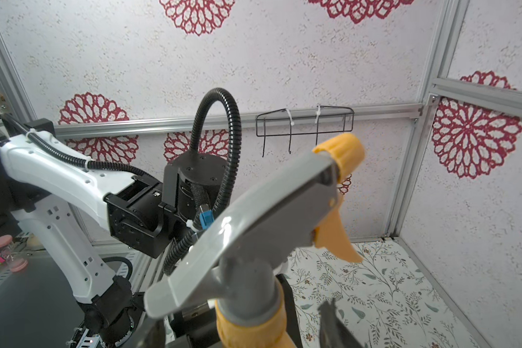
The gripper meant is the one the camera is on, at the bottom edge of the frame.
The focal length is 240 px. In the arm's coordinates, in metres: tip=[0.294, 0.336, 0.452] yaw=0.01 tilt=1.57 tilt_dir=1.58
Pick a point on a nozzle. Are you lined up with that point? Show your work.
Nozzle: pixel (267, 216)
Spot straight below the gripper: (244, 327)
Offset right in the picture ≈ 0.009 m
Offset up in the picture ≈ 0.010 m
Picture right, in the arm's axes = (cos(yaw), sin(yaw)) = (cos(0.01), sin(0.01)) = (1.000, 0.010)
Picture up, in the arm's axes = (-sin(yaw), cos(yaw)) = (-0.010, 1.000)
Move = offset right * picture right + offset up * picture up = 0.009 * (1.000, 0.010) + 0.010 * (-0.010, 1.000) = (0.009, 0.010) m
Goal = tip + move = (0.294, 0.336) + (0.009, 0.010) = (0.303, 0.346) m
Distance to move = sqrt(0.009^2 + 0.010^2) = 0.013 m
Lined up (within 0.02 m)? 0.013 < 0.02, so yes
